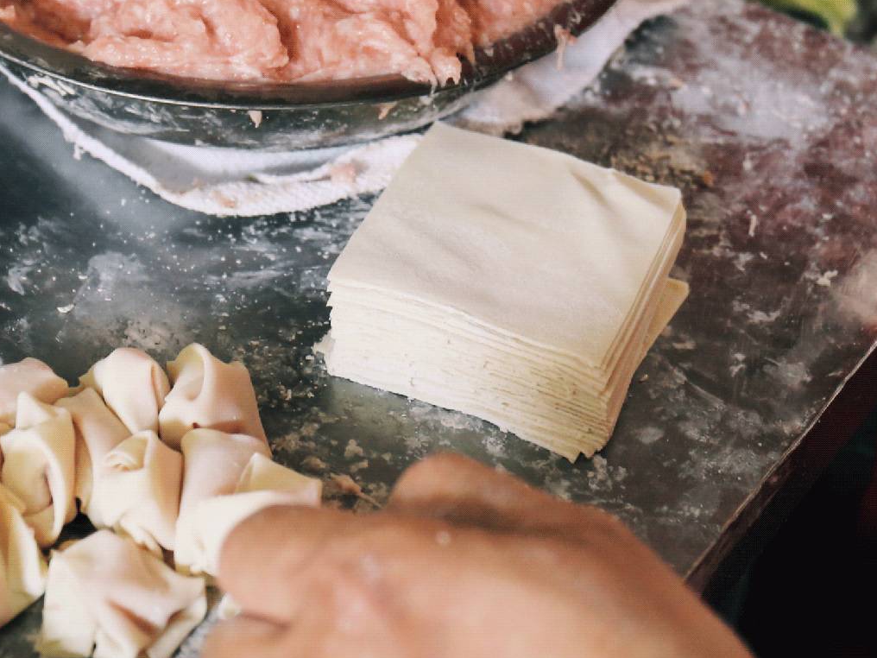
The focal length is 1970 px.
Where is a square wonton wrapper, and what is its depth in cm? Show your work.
Location: (517, 243)
Endpoints: (365, 223), (672, 258)
Apparent size = √((672 − 365)² + (258 − 223)²) = 309 px
True size ≈ 8.5 cm
Distance from the camera = focal length × true size / apparent size = 1970 × 8.5 / 309 = 54.2 cm
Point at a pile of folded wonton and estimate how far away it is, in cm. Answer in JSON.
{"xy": [94, 470], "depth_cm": 50.3}
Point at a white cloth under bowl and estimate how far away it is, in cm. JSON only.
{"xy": [292, 167], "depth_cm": 62.2}
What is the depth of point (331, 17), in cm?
59.5
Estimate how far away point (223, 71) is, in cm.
57.5
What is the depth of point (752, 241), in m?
0.60
